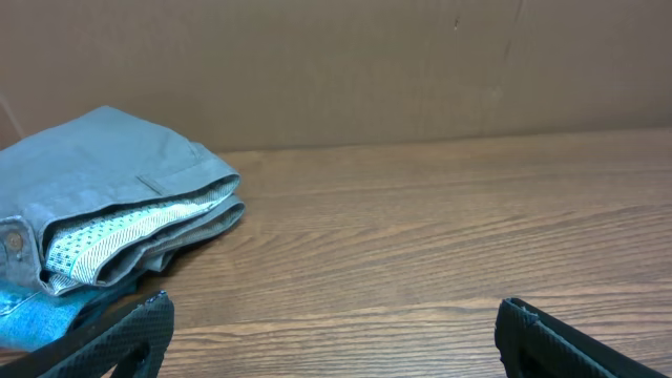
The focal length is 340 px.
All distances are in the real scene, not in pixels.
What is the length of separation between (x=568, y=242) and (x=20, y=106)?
0.804 meters

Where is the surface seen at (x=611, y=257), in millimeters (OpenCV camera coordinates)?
(290, 72, 357)

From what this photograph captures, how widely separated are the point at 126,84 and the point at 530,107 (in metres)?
0.700

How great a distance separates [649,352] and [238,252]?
373 mm

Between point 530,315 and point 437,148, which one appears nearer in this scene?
point 530,315

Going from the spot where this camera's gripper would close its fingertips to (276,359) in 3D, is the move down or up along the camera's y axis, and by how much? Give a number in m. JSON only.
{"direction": "down", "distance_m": 0.098}

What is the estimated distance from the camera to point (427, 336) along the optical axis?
280mm

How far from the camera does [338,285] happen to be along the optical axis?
331 millimetres

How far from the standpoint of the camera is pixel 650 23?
569mm

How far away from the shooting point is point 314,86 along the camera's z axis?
0.562 meters

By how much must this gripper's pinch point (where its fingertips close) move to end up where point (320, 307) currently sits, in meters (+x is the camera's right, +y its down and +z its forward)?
(-0.014, 0.072, 0.213)

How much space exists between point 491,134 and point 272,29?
0.442m

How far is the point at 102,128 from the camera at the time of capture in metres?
0.419

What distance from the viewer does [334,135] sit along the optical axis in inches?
24.26

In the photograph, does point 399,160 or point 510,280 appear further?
point 399,160

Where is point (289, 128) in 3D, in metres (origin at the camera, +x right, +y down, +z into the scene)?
(-0.084, -0.108, 0.600)

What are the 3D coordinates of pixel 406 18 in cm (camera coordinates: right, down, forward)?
(10.6, -26.1, 51.6)

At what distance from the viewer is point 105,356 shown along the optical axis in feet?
0.227

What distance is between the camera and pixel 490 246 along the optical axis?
0.377m

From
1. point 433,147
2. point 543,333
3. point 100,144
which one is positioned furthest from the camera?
point 433,147

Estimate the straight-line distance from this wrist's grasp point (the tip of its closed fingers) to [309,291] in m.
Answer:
0.239

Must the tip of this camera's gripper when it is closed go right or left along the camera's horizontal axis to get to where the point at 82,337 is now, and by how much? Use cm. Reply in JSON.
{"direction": "left", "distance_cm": 4.9}

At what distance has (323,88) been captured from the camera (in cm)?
56.4

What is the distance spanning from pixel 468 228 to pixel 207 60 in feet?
1.473

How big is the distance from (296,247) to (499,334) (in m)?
0.300

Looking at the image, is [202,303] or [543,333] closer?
[543,333]

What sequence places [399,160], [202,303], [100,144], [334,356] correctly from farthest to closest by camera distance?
[399,160] > [100,144] > [202,303] > [334,356]
